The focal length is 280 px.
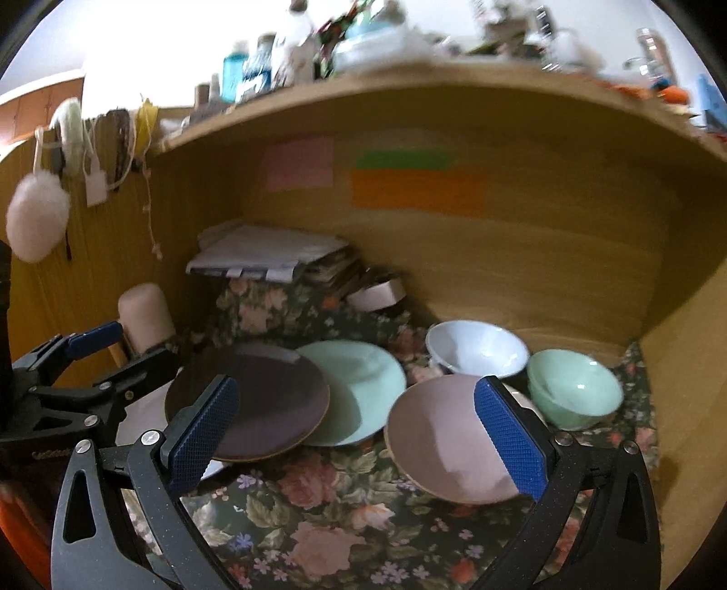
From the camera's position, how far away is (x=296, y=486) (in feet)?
0.724

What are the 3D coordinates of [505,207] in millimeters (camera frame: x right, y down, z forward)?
(204, -128, 333)

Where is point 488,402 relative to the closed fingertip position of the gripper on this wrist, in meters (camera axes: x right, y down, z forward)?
(0.048, 0.001, -0.038)

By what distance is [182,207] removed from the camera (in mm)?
410

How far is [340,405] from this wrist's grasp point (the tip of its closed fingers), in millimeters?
215

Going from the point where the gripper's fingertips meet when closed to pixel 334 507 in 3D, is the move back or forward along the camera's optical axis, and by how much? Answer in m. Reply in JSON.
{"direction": "forward", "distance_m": 0.072}

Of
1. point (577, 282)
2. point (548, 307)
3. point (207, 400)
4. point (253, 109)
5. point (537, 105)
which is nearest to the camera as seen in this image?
point (207, 400)

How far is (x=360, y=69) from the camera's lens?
0.475 ft

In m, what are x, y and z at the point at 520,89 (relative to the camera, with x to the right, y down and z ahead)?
(0.107, -0.138, 0.120)

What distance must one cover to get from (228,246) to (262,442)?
13.09 inches

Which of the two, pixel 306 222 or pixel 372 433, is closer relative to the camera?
pixel 372 433

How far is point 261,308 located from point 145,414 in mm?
236

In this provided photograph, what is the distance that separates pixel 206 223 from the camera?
466 mm

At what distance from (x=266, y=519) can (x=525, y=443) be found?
0.236 m

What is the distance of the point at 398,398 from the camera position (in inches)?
10.30

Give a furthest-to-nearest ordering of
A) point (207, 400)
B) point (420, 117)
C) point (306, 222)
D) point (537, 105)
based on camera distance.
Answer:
point (306, 222)
point (420, 117)
point (537, 105)
point (207, 400)

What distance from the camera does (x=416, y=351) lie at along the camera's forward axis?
16.31 inches

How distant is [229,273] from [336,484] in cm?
31.7

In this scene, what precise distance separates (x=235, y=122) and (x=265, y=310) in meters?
0.266

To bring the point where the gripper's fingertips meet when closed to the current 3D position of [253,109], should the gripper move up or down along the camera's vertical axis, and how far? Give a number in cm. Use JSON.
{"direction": "up", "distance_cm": 21.3}

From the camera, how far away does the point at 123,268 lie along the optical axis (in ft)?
1.062

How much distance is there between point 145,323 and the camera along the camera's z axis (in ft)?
1.045

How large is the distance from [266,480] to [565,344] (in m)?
0.460

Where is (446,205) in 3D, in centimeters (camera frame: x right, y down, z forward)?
(12.9, -13.6, 37.2)

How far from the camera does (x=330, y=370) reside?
14.96 inches

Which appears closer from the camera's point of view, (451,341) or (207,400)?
(207,400)

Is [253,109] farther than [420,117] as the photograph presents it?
No
